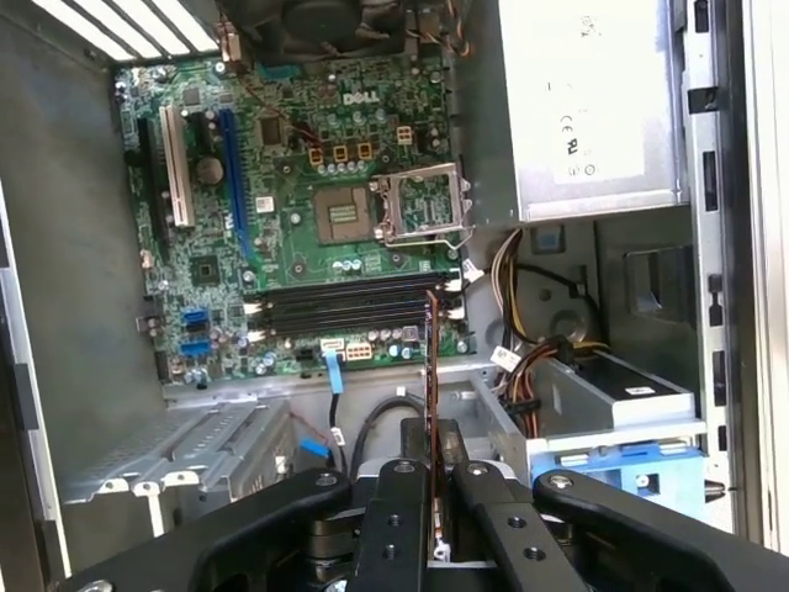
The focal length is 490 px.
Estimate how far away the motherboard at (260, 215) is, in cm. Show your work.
Physical size ~ 24.5 cm
Edge pixels: (137, 228), (463, 196)
Size in pixels = sqrt((463 - 137)**2 + (228 - 196)**2) = 328 px
Distance = focal length * physical size / size in pixels = 490 * 24.5 / 328 = 36.6 cm
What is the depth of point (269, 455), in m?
0.321
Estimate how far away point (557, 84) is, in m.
0.222
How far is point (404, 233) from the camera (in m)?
0.359
